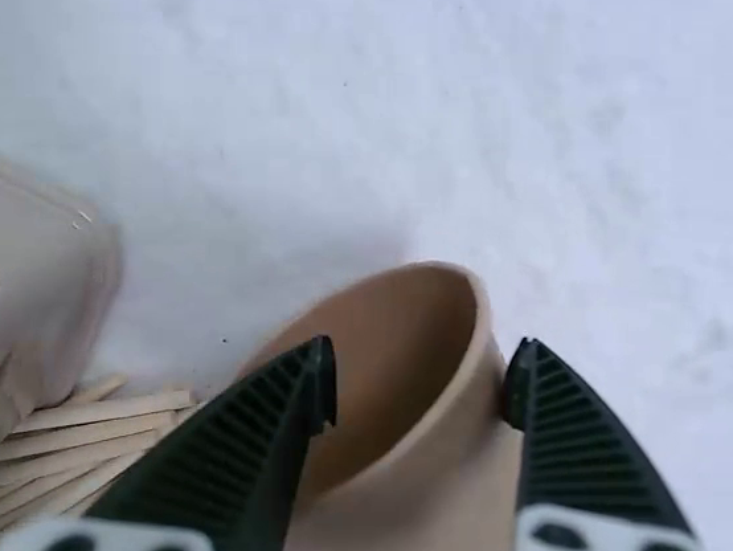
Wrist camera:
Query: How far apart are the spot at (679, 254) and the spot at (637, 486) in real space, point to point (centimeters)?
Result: approx. 8.6 cm
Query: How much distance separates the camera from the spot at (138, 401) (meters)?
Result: approx. 0.178 m
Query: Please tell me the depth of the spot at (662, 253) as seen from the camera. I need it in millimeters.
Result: approx. 154 mm
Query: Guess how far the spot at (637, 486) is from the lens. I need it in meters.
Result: approx. 0.086 m
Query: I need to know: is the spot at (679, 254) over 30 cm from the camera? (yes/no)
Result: no
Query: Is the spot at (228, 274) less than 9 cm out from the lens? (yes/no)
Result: no
